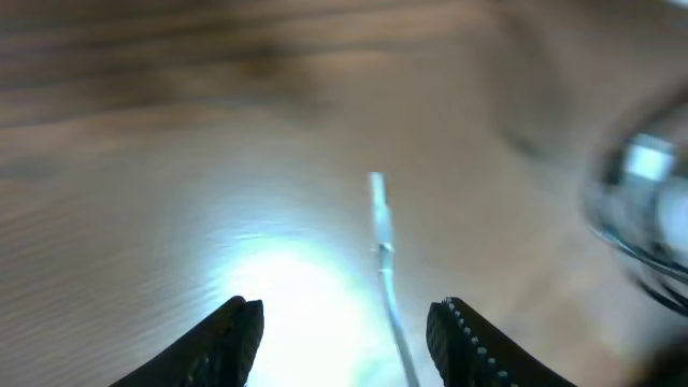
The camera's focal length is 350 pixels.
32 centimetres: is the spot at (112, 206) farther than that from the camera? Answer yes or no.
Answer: no
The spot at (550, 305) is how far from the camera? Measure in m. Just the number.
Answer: 0.270
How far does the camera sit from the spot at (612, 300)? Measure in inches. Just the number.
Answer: 11.5
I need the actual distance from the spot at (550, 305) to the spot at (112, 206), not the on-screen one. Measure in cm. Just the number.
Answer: 30.1
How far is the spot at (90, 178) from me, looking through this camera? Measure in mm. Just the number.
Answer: 156
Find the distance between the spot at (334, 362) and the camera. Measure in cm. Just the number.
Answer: 21.9
